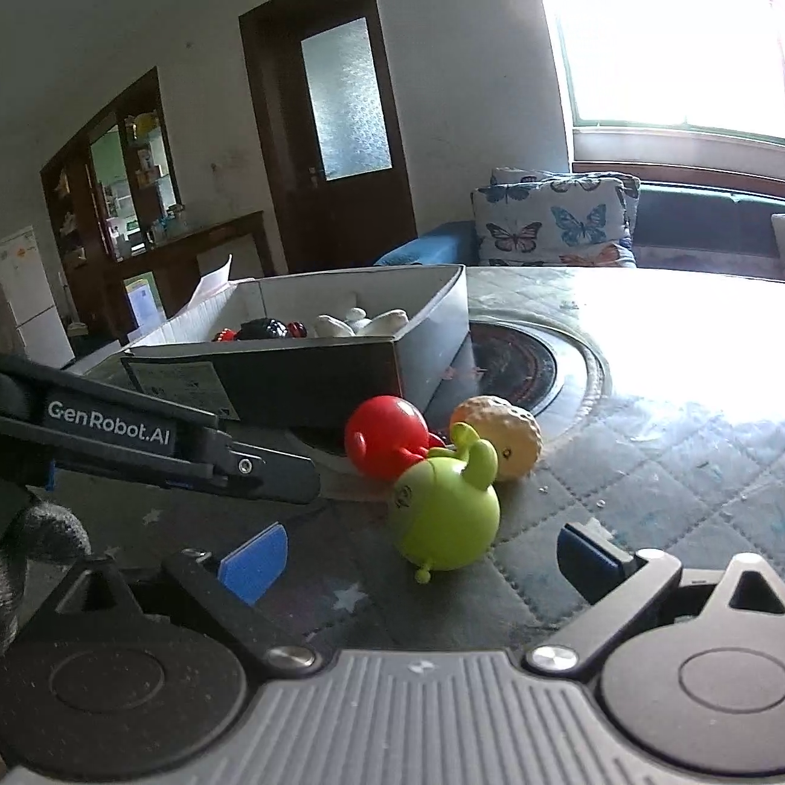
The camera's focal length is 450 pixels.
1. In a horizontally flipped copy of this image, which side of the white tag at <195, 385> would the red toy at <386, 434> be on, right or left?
left
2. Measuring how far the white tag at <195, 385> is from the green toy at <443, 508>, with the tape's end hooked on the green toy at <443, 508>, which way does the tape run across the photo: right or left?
left
